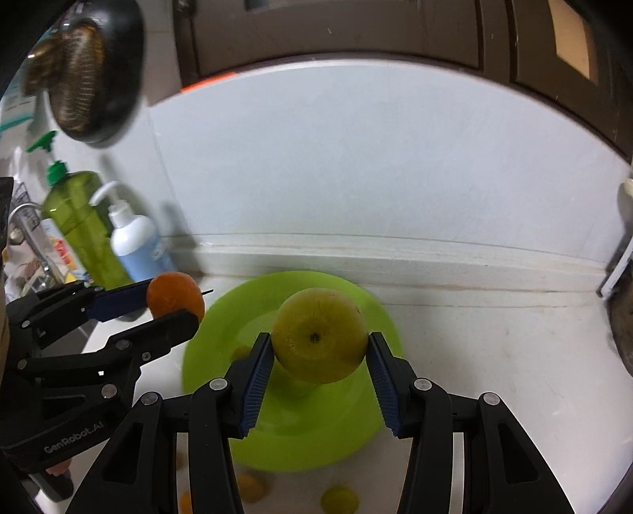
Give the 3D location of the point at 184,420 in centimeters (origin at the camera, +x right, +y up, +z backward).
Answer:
(-4.4, -4.8, -5.9)

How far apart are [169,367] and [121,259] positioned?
5.39 inches

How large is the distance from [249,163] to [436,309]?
265 mm

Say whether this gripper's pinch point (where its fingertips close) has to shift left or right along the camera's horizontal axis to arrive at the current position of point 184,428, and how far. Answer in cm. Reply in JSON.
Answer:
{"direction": "left", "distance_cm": 4.5}

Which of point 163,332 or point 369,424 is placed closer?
point 163,332

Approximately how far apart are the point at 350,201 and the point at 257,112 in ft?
0.427

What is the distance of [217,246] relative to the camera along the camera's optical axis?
1.020 ft

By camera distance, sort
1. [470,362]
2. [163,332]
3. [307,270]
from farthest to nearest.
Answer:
[307,270] → [470,362] → [163,332]

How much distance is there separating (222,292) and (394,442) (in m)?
0.270

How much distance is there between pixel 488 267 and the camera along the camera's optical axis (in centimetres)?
25.1

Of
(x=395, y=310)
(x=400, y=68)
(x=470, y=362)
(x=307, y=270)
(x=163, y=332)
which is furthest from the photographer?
(x=307, y=270)

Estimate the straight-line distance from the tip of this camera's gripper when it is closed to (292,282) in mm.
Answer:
164

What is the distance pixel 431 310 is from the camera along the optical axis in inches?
10.43

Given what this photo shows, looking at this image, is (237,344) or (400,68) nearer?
(400,68)

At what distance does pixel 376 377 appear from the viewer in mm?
92

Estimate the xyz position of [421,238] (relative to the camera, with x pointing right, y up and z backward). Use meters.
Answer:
(0.116, 0.038, -0.259)

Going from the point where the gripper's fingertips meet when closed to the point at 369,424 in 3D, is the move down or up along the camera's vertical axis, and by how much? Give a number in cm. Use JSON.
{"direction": "down", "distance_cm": 8.7}

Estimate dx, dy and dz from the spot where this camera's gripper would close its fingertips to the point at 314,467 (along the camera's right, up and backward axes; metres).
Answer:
(-0.005, -0.115, -0.014)

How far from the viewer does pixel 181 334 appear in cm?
11.3

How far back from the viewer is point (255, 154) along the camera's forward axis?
0.711 feet

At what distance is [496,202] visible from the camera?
0.206 m

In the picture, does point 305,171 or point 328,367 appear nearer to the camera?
point 328,367

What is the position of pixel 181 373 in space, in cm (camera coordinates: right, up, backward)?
(-14.1, -10.4, -20.4)

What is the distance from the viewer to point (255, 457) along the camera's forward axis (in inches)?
5.96

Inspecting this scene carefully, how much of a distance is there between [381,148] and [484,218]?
0.141m

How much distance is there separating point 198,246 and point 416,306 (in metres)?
0.299

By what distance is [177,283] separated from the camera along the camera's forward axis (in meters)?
0.125
